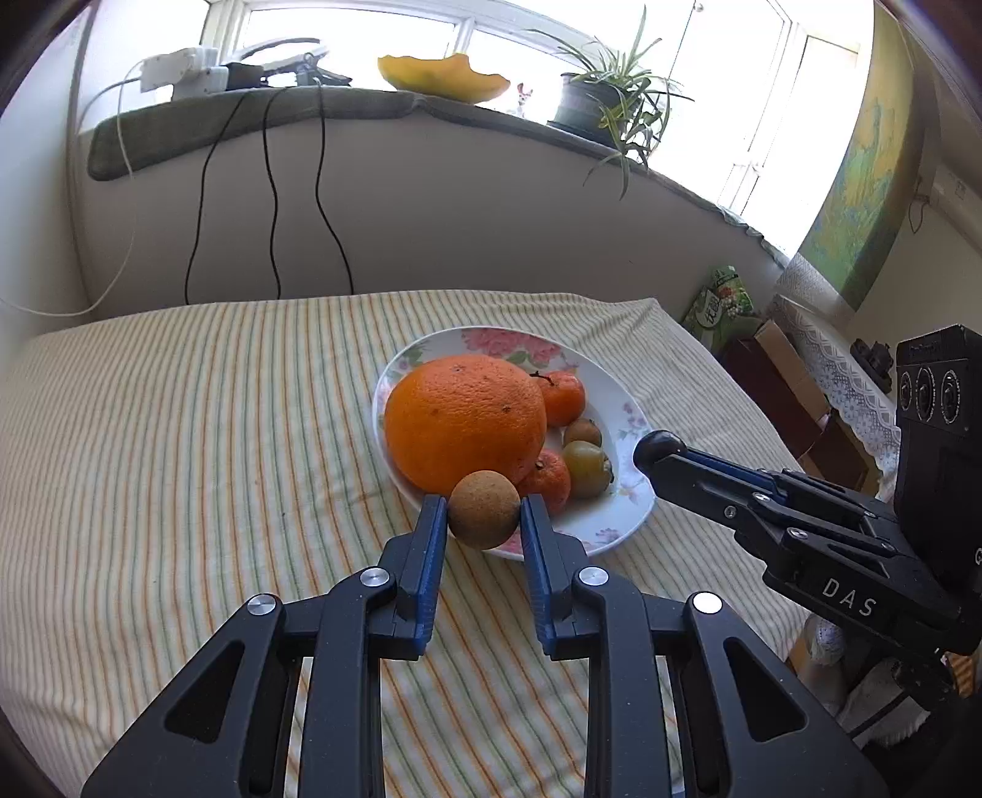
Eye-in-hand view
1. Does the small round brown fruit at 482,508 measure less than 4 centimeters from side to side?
yes
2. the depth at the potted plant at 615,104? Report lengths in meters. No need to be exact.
0.37 meters
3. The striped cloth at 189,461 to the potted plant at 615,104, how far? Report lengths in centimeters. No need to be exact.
60 centimeters
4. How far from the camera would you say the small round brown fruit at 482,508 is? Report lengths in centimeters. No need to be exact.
11 centimeters
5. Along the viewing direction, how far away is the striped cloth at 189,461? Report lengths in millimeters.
165 millimeters
